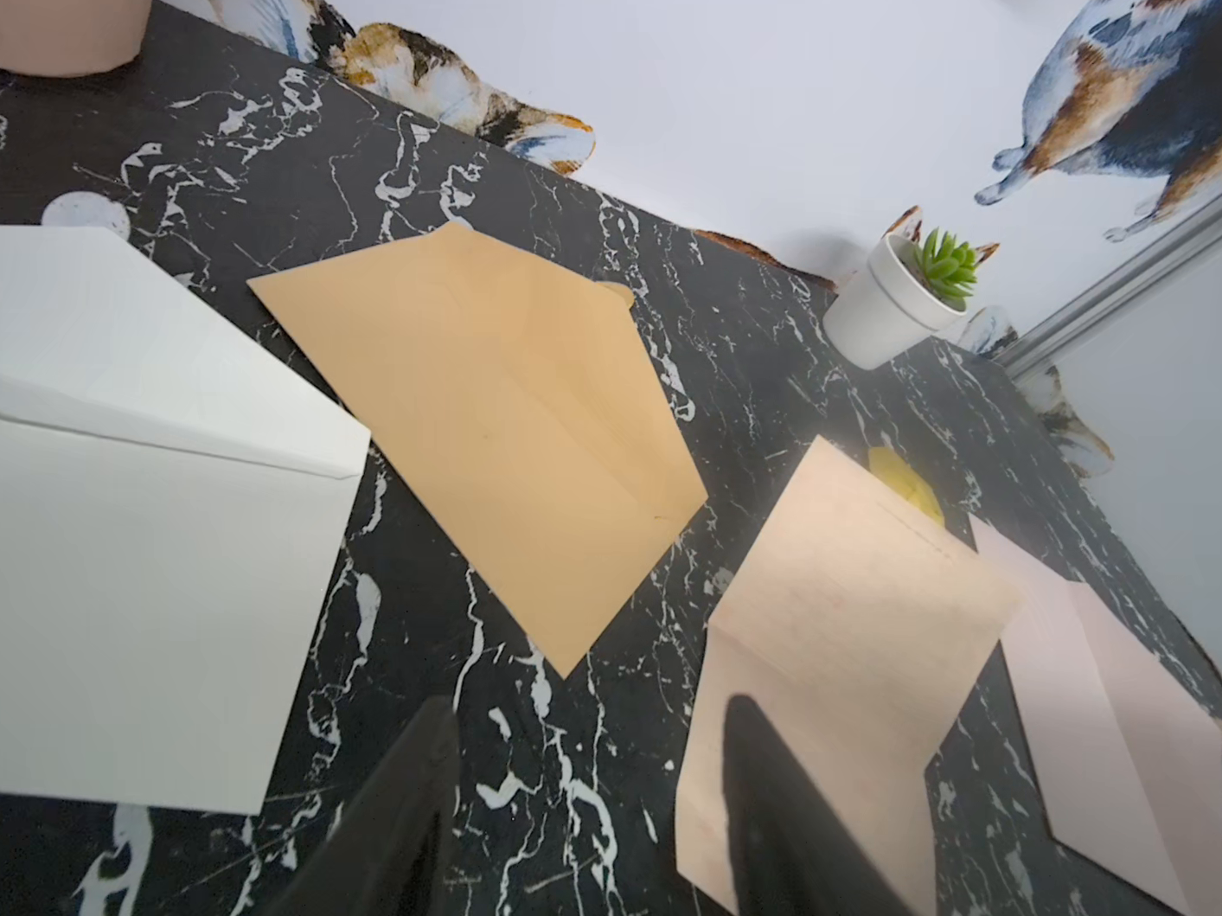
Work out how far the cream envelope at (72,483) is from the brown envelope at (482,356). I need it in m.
0.168 meters

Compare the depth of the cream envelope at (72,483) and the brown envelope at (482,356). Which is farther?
The brown envelope

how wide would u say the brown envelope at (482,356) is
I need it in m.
0.146 meters

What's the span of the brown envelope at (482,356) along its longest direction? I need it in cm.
21.4 centimeters

